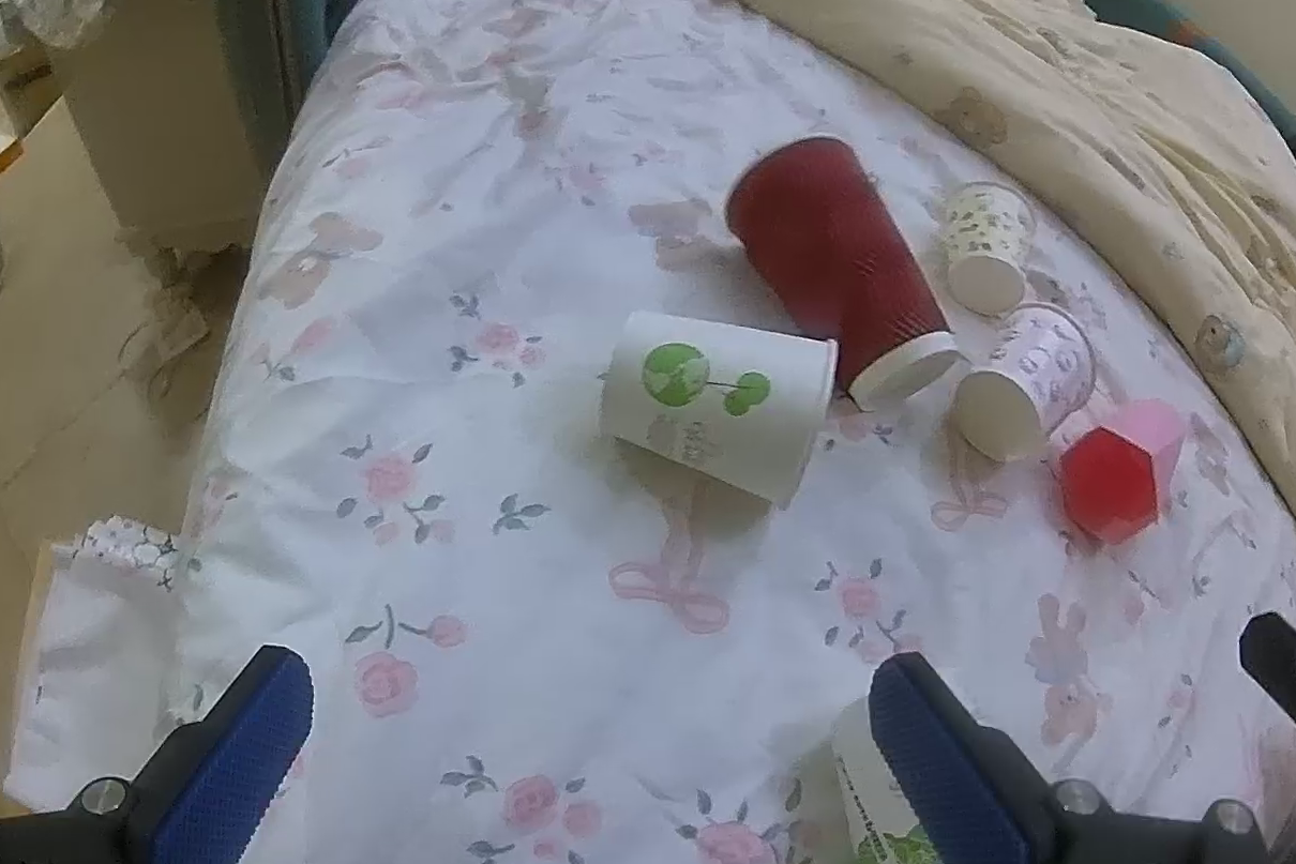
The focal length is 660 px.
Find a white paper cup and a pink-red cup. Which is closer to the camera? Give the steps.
White paper cup: pixel (724, 400), depth: about 23.3 cm
Pink-red cup: pixel (813, 226), depth: about 29.2 cm
Compare the depths: 23.3 < 29.2
Closer to the camera: white paper cup
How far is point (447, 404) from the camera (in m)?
0.276
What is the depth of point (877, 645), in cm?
25.2
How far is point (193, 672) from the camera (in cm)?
19.3
